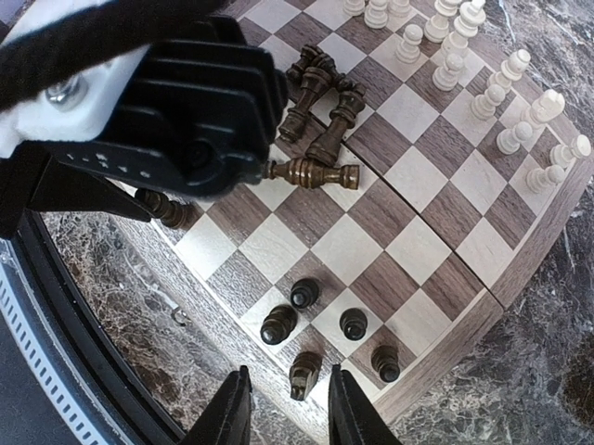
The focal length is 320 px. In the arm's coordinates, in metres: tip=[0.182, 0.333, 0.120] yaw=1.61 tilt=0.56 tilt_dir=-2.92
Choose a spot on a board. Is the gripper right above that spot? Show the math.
Board: pixel (442, 235)
Going straight down, the gripper lands at: (306, 328)
Offset right in the picture ~ 0.080 m
Offset up in the picture ~ 0.052 m
Picture right, in the arm's axes = (cos(yaw), sin(yaw)) = (cos(1.61), sin(1.61)) = (-0.039, 0.999)
Picture up, in the arm's axes = (-sin(yaw), cos(yaw)) = (-0.999, -0.039)
Move = offset right * picture right + offset up * picture up = 0.080 * (-0.039, 0.999) + 0.052 * (-0.999, -0.039) = (-0.055, 0.078) m
Target = tip + move = (0.182, 0.333) + (-0.055, 0.078) = (0.127, 0.411) m
Distance to move = sqrt((-0.055)**2 + 0.078**2) = 0.095 m
Lined up (within 0.02 m)? 0.095 >= 0.02, so no
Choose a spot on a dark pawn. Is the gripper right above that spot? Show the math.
Dark pawn: pixel (354, 320)
Going straight down, the gripper lands at: (306, 328)
Offset right in the picture ~ 0.025 m
Offset up in the picture ~ 0.009 m
Picture right, in the arm's axes = (cos(yaw), sin(yaw)) = (cos(1.61), sin(1.61)) = (-0.039, 0.999)
Picture up, in the arm's axes = (-sin(yaw), cos(yaw)) = (-0.999, -0.039)
Move = offset right * picture right + offset up * picture up = 0.025 * (-0.039, 0.999) + 0.009 * (-0.999, -0.039) = (-0.010, 0.025) m
Target = tip + move = (0.182, 0.333) + (-0.010, 0.025) = (0.172, 0.358) m
Distance to move = sqrt((-0.010)**2 + 0.025**2) = 0.027 m
Lined up (within 0.02 m)? 0.027 >= 0.02, so no
